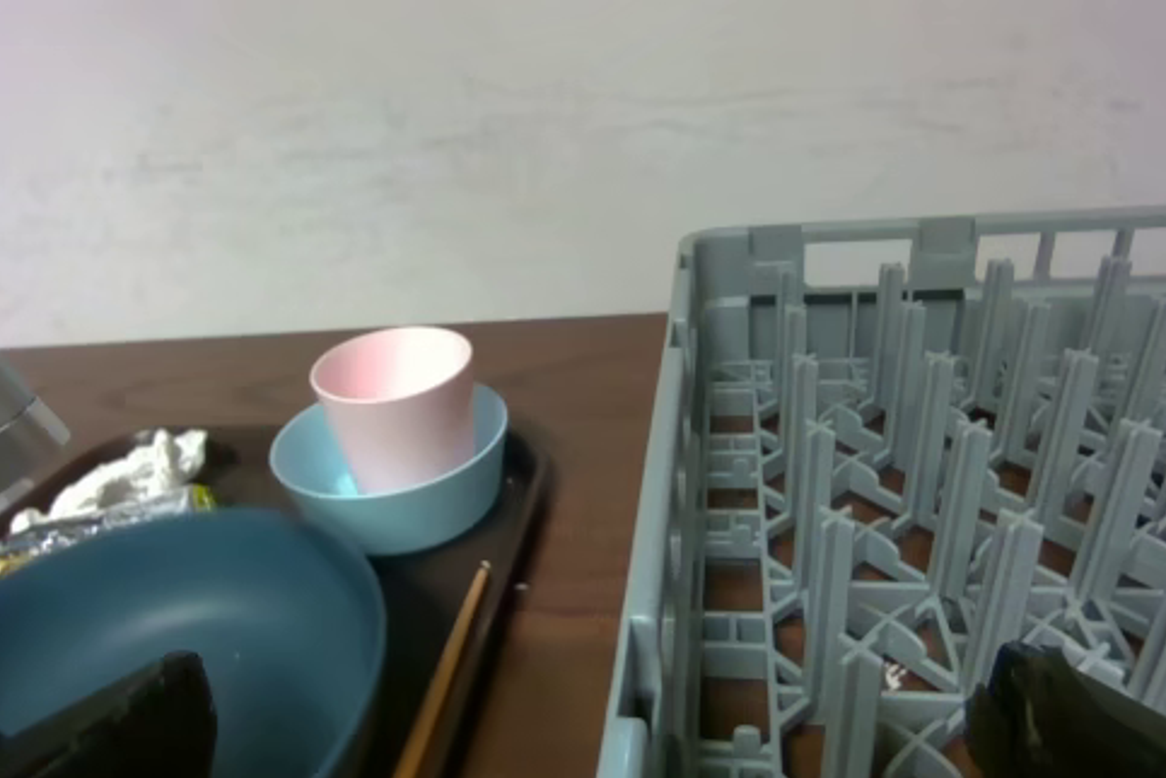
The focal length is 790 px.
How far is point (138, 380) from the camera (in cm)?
60.1
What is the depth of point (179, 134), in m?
0.58
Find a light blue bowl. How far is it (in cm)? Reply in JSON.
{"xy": [404, 520], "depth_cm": 36.0}
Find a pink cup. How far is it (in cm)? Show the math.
Position in the image: (409, 445)
Edges: (331, 429), (471, 383)
Apparent size = √((471 - 331)² + (429 - 383)²) = 147 px
True size ≈ 6.7 cm
Distance = focal length · true size / apparent size = 790 · 6.7 / 147 = 36.0 cm
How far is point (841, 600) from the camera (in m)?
0.25
